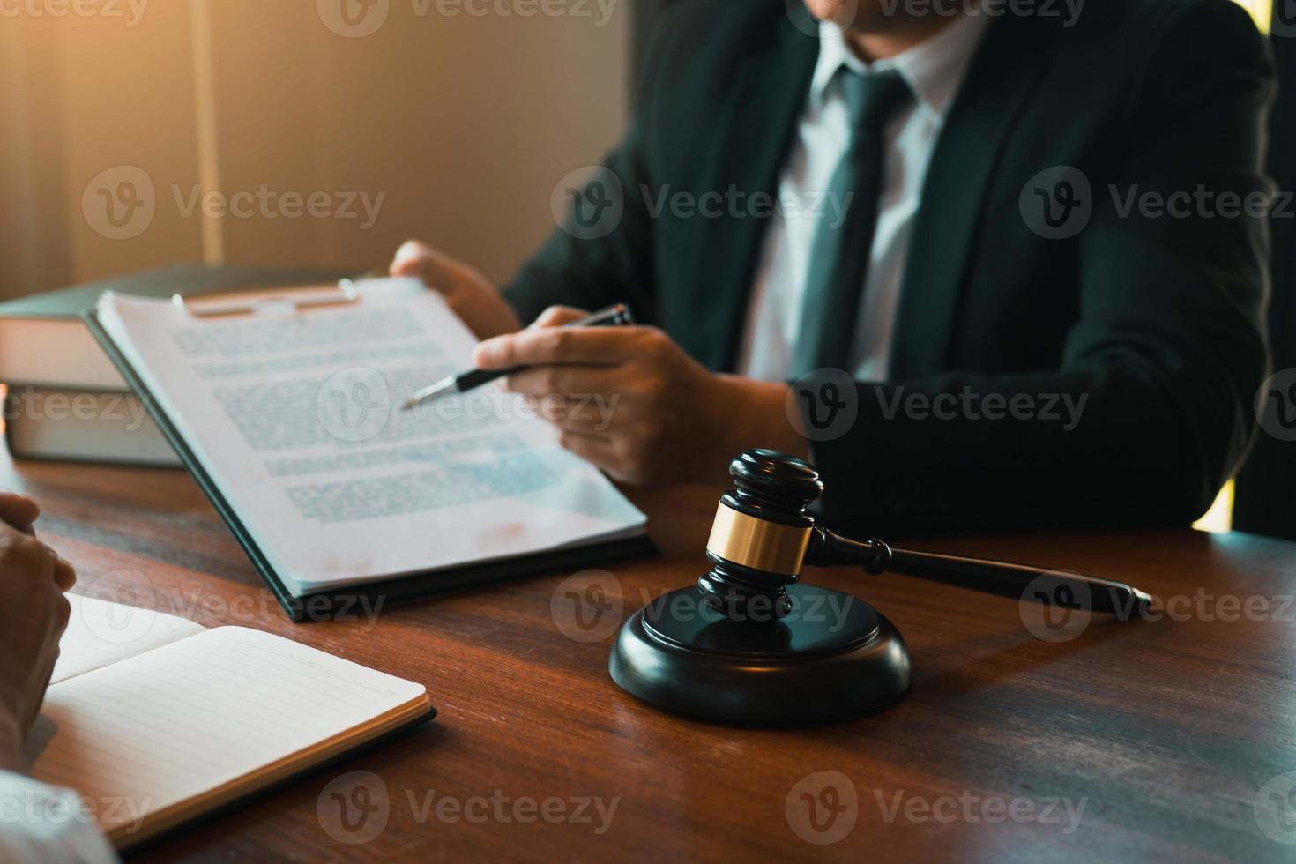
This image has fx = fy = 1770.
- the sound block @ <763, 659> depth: 0.652 m
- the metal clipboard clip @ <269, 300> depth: 0.963 m
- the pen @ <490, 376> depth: 0.893 m
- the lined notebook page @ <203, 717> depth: 0.625 m
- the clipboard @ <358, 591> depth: 0.762 m
